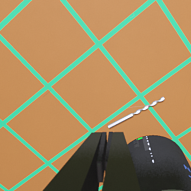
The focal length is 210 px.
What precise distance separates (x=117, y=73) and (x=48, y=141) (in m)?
0.090

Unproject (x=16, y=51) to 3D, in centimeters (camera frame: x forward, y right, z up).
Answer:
(17.1, -6.2, 3.5)

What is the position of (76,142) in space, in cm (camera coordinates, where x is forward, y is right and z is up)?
(19.6, -1.7, -4.3)

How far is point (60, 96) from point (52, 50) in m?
0.039

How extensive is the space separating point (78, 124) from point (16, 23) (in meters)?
0.096

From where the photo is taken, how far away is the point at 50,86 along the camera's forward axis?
0.179 m

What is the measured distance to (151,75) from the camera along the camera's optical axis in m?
0.167

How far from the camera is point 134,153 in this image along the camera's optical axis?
0.168m

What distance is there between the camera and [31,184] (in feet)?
0.713

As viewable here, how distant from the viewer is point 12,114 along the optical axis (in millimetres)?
191

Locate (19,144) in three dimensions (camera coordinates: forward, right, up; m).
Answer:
(0.202, -0.069, -0.046)

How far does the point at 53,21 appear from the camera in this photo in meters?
0.161

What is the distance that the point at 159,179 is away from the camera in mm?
131

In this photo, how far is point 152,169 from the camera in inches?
5.55

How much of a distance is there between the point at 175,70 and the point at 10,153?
0.169m

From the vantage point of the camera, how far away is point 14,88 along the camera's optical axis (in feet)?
0.599
